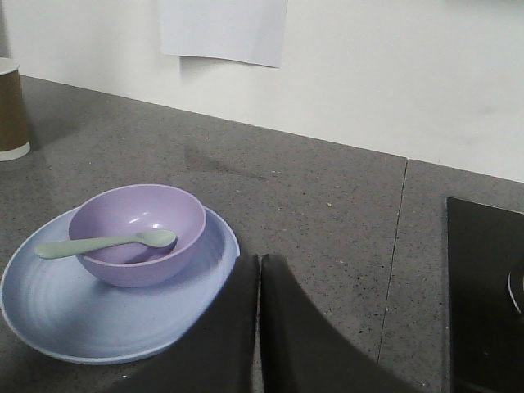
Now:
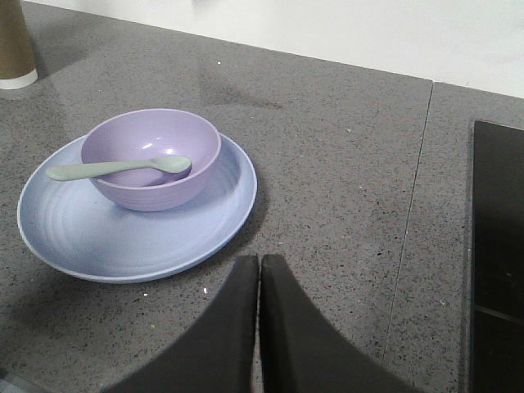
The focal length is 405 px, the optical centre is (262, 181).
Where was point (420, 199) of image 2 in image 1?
[398, 274]
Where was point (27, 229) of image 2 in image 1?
[8, 306]
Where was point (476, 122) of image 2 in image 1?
[449, 198]
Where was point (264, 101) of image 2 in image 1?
[249, 174]
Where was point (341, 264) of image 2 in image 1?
hidden
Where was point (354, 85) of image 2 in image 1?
[333, 161]
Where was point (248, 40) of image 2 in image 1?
[235, 117]
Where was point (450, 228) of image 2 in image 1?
[428, 305]
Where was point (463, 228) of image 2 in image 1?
[440, 305]
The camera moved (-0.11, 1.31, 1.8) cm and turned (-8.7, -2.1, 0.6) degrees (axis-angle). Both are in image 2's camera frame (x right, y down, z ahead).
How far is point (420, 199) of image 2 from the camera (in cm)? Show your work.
Same point in image 1: (398, 274)
Lens distortion: small
Without the rotation = (398, 274) rotated by (8.7, 2.1, -0.6) degrees = (412, 210)
Shift in y = 210 - 199 = 11 px
Pixels from centre = 210 - 181 = 29 px
Depth = (focal length * move down - pixels from centre * move ahead) / shift = (405 * 1.31 - 29 * 1.8) / 11 = (530.55 - 52.2) / 11 = 478.35 / 11 = 43.5 cm
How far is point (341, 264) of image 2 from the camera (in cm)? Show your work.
Same point in image 1: hidden, so can't triangulate
Estimated depth ~ 36.1 cm
